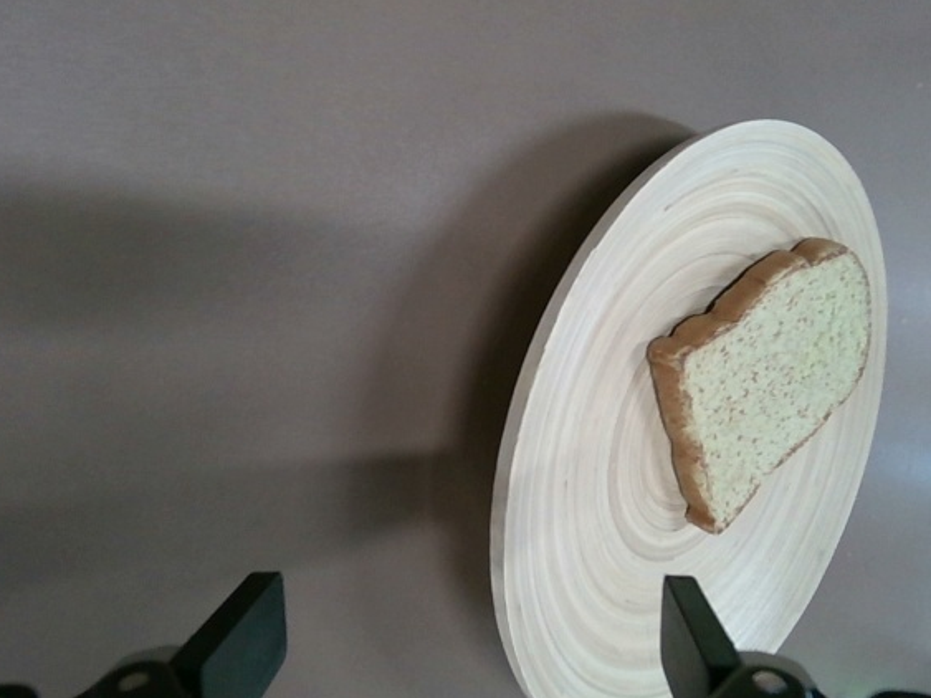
How do I reposition the tool tip sideways and up or down so it's aimed at the bread slice? Use centimeters. Right by 12.6 cm; up by 4.8 cm.
Is the plate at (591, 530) less than 20 cm from where the fingers end? Yes.
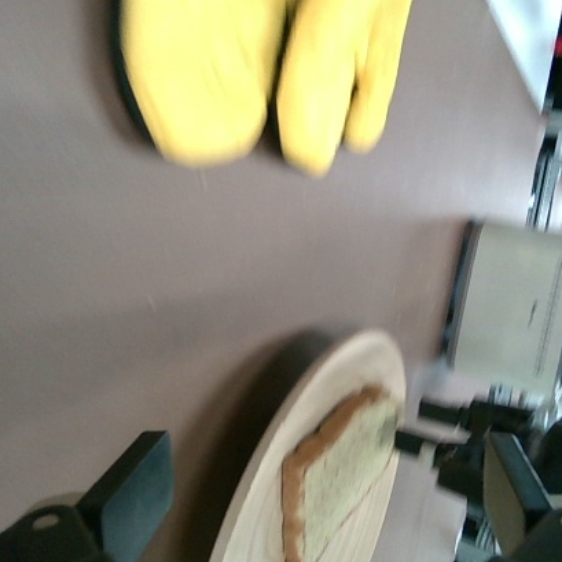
How do I reposition the tool tip sideways and up or down so it's aimed at the plate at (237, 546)? Use centimeters. Left by 6.0 cm; down by 10.8 cm.
Is the bread slice less than 50 cm from where the fingers end? Yes.
